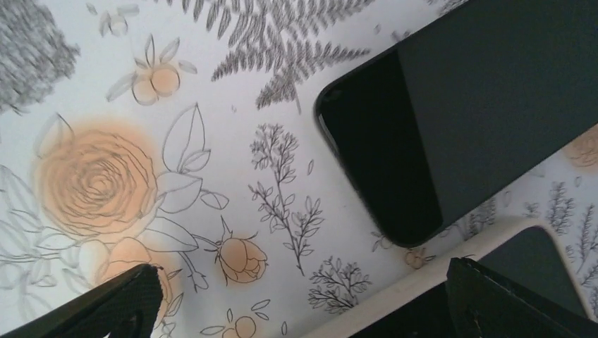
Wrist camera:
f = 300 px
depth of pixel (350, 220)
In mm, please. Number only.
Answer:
120
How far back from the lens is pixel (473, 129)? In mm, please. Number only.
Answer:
119
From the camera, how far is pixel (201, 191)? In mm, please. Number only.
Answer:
112
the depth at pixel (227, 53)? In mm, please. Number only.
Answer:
112
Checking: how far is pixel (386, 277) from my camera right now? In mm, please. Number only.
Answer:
123
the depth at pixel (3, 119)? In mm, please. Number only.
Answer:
102
